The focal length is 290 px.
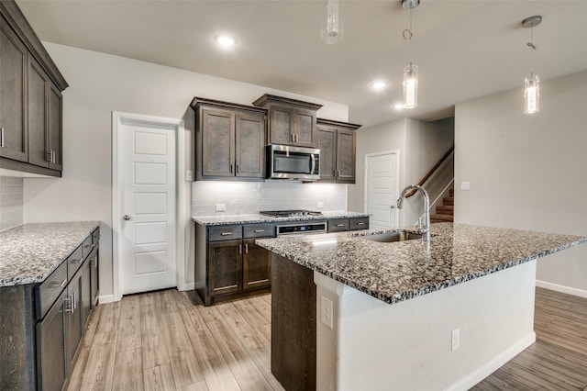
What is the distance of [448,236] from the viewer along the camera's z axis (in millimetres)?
2096

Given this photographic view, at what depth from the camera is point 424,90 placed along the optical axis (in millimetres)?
4117

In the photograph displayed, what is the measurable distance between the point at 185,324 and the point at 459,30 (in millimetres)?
3626

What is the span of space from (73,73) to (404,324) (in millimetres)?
3751

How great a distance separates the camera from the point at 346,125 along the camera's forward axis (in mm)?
4332

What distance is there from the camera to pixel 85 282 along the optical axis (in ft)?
7.39

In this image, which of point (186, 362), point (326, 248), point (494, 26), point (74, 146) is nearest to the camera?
point (326, 248)

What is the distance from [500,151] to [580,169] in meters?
0.91

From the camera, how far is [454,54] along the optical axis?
3018mm

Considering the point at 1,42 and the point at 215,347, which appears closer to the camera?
the point at 1,42

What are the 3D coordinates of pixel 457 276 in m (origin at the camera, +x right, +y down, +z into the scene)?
(0.64, 0.32, 1.12)

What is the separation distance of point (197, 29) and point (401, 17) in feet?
5.84

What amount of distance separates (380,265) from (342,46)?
242 centimetres

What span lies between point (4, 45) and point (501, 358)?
3.77m

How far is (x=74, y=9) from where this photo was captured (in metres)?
2.33

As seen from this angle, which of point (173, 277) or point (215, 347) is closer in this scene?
point (215, 347)

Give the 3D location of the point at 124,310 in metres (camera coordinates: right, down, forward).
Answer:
(-1.73, 1.18, 2.93)

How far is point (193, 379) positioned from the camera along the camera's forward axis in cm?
189

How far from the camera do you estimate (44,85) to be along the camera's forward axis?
236 centimetres

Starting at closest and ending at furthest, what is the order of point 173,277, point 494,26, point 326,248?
point 326,248, point 494,26, point 173,277

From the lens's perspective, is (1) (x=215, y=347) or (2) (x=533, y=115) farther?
(2) (x=533, y=115)

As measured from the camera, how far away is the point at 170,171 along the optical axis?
11.5 feet

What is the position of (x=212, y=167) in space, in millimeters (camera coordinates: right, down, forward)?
(-936, -322, 3309)
